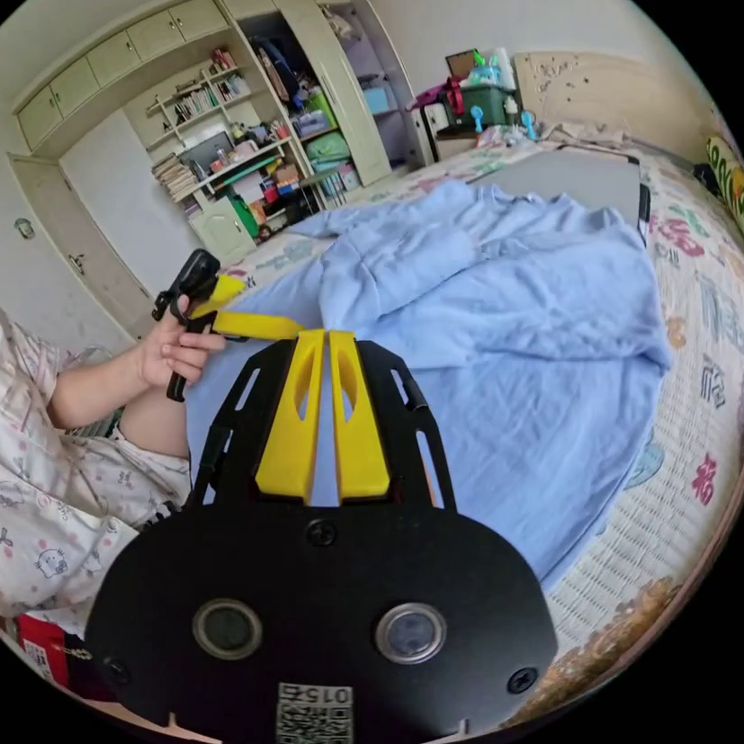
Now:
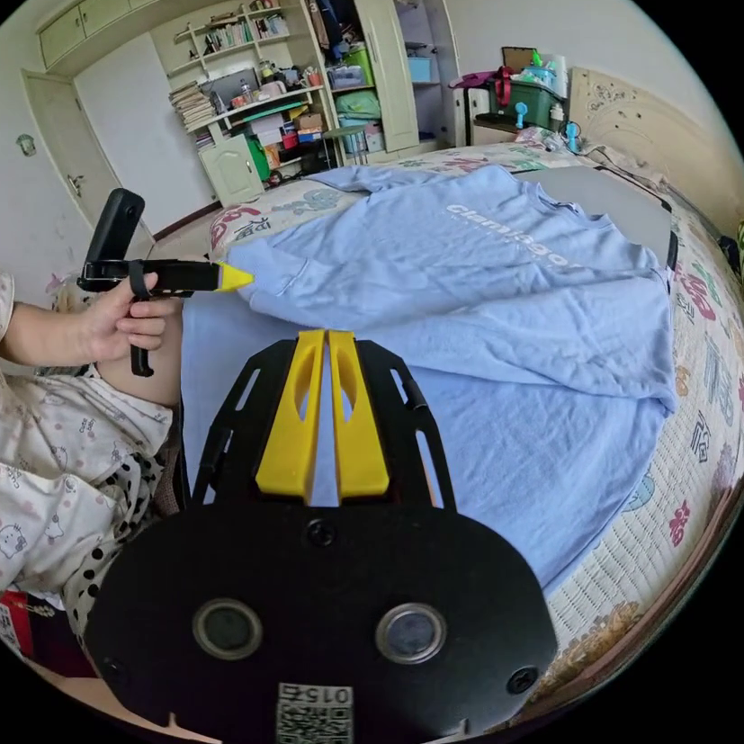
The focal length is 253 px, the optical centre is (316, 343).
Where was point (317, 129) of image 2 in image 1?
[294, 180]
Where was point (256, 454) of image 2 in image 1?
on the gripper
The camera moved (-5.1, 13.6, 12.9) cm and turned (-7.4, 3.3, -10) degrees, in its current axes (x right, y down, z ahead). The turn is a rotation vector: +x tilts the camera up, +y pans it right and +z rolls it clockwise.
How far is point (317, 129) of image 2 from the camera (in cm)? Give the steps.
In image 1: (294, 180)
Lens distortion: too large to triangulate
Estimated depth ≈ 296.7 cm
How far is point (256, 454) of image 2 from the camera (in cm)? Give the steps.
In image 1: it moves with the camera, so can't triangulate
Estimated depth ≈ 6.8 cm
